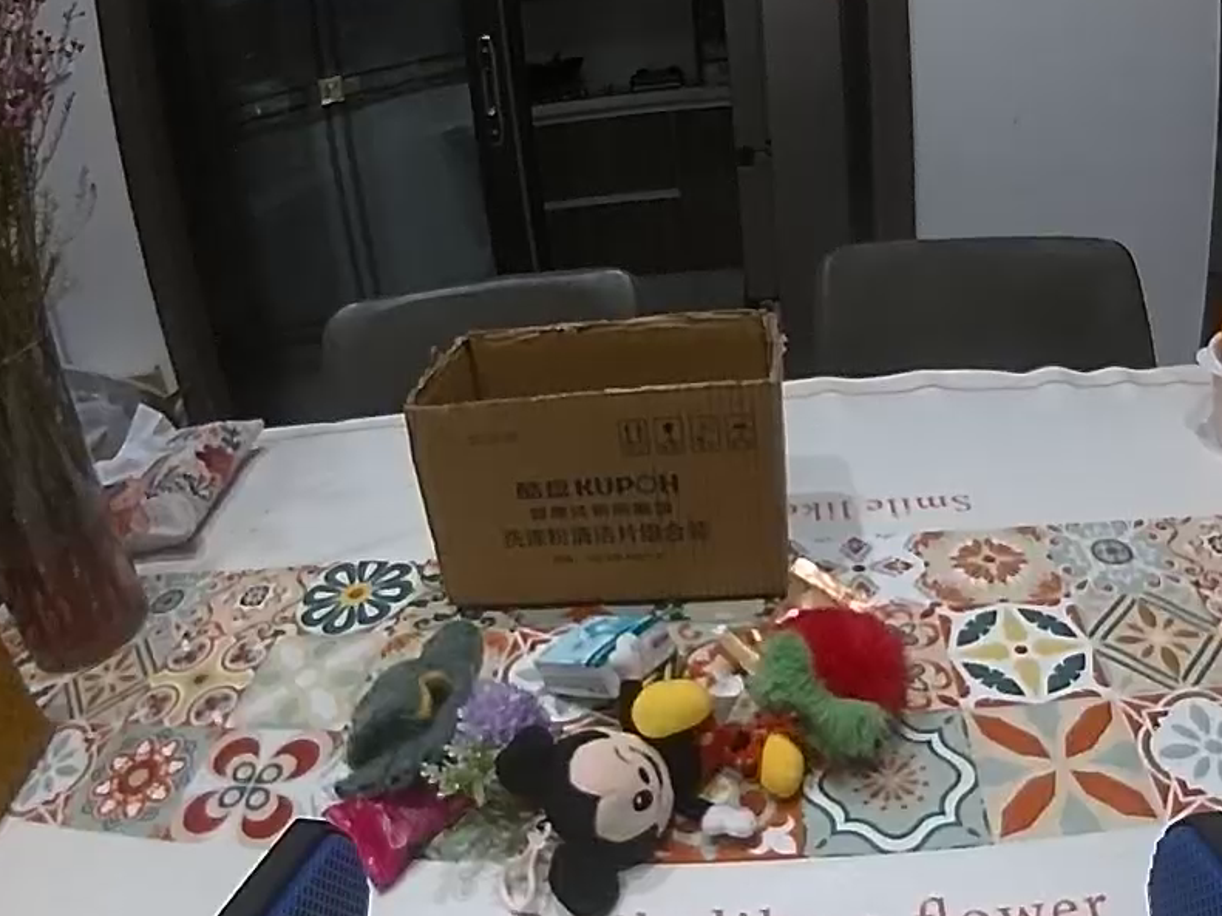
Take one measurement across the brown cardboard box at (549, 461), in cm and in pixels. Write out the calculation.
Real size: about 23.0 cm
Endpoints: (416, 466), (783, 453)
Apparent size = sqrt((783 - 416)^2 + (466 - 453)^2) = 367 px
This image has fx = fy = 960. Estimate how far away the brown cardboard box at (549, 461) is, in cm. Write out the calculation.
Distance = focal length * real size / apparent size = 960 * 23.0 / 367 = 60.2 cm
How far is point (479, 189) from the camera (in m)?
1.72
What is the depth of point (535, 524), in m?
0.60
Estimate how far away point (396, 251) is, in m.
1.79
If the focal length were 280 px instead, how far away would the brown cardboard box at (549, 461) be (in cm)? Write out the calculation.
Distance = focal length * real size / apparent size = 280 * 23.0 / 367 = 17.5 cm
